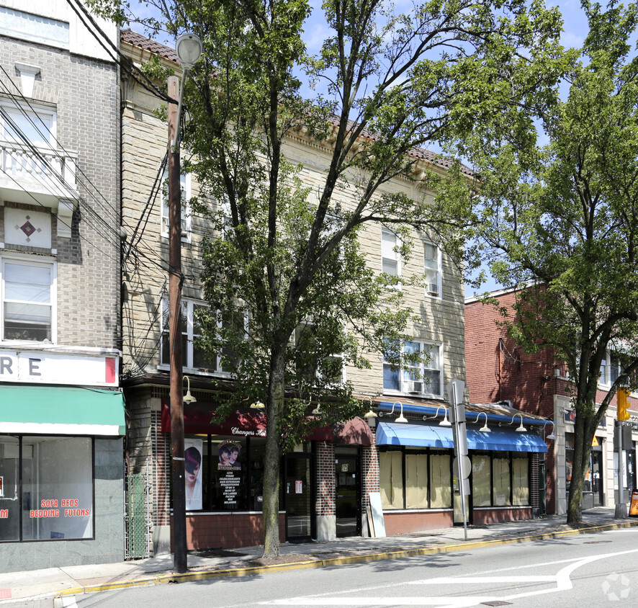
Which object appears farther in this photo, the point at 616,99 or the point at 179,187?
the point at 616,99

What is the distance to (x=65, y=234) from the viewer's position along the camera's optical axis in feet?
52.0

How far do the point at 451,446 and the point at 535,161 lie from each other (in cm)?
884

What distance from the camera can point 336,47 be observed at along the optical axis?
14766 millimetres

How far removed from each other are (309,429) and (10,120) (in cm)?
887

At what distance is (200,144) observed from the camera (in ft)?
47.2

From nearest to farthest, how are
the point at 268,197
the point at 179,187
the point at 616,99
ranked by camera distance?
1. the point at 179,187
2. the point at 268,197
3. the point at 616,99

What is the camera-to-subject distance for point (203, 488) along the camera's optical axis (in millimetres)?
17297

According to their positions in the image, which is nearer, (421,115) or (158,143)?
(421,115)

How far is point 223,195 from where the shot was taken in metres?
16.9

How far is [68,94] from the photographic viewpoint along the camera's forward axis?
16.4 metres

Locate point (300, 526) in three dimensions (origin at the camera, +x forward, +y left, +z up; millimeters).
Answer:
(19328, 483, -5865)

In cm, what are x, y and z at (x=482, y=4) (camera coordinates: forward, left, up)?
(1443, -320, 588)

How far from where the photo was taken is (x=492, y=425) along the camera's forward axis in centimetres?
2525

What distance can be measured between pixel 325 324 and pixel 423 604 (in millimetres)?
7293

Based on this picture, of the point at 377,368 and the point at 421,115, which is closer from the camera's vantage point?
the point at 421,115

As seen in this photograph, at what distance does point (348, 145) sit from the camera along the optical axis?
14.9 meters

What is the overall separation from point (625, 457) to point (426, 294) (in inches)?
597

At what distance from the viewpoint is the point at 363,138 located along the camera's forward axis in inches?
893

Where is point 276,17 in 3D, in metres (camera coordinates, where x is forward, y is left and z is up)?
(13.32, 0.76, 5.19)

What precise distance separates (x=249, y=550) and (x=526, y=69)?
12025 millimetres

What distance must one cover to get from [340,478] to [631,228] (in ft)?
35.9

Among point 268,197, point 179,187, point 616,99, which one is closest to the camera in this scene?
point 179,187
